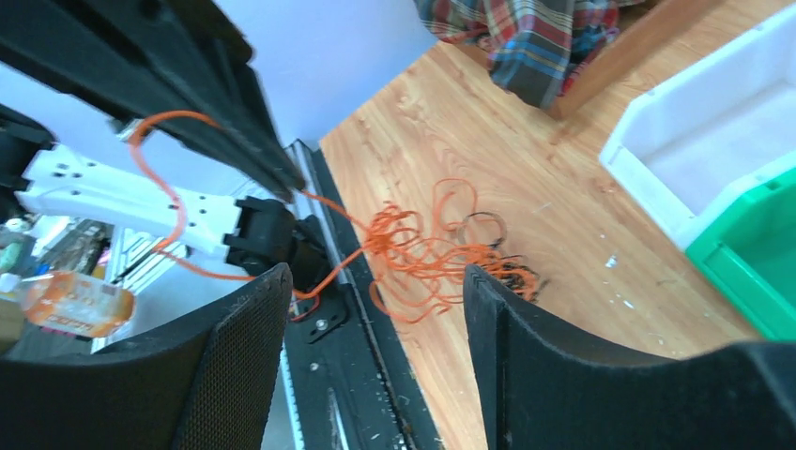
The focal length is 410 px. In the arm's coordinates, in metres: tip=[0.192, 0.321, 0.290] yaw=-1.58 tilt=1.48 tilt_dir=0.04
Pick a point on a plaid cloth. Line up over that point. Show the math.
Plaid cloth: pixel (543, 37)
Where the gripper would land: (546, 401)
Offset right in the picture ≈ 0.088 m
Offset up in the picture ≈ 0.313 m
Picture right, in the arm's axes = (cos(yaw), sin(yaw)) = (cos(-1.58), sin(-1.58)) = (-0.009, -1.000)
Picture up, in the arm's axes = (-sin(yaw), cos(yaw)) = (1.000, -0.009)
Move = offset right × picture right + offset up × picture up = 0.088 × (-0.009, -1.000) + 0.313 × (1.000, -0.009) = (0.312, -0.091) m
New position = tip + move = (0.192, 0.321) + (0.312, -0.091) = (0.504, 0.230) m
Distance to move = √(0.312² + (-0.091)²) = 0.325 m
Already lined up (within 0.02 m)? 0.325 ≥ 0.02, so no
